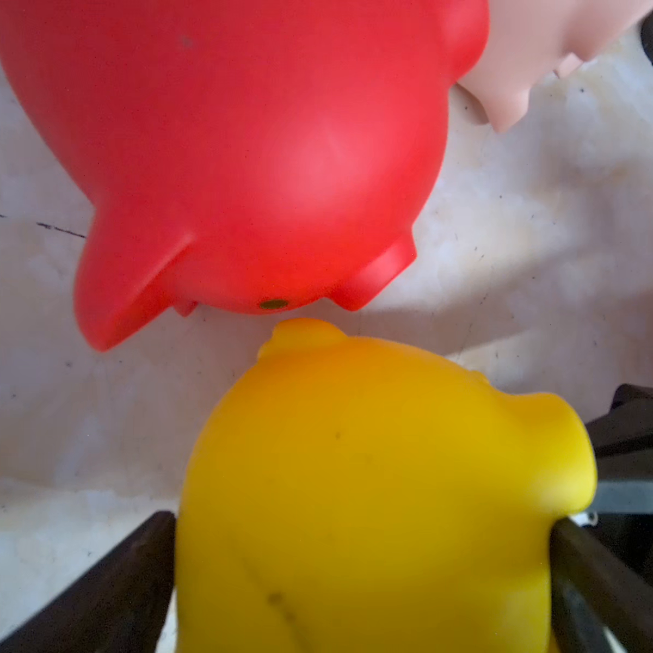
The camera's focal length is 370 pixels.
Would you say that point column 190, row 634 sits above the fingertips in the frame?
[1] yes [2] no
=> [2] no
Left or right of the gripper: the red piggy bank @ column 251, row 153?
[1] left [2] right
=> [1] left
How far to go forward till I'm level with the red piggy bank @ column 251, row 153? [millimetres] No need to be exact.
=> 10 mm.
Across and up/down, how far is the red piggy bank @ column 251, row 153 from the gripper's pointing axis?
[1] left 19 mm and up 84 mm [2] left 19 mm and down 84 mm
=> [1] left 19 mm and up 84 mm
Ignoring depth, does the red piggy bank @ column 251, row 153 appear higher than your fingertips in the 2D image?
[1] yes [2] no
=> [1] yes
